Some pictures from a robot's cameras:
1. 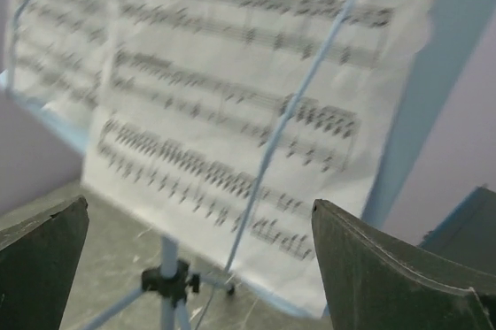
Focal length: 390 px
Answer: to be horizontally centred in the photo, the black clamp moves right.
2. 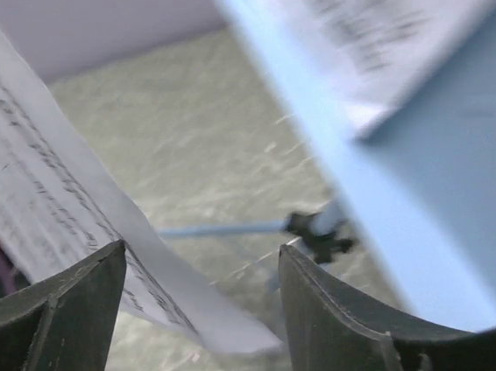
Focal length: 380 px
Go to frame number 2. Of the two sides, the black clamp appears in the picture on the right.
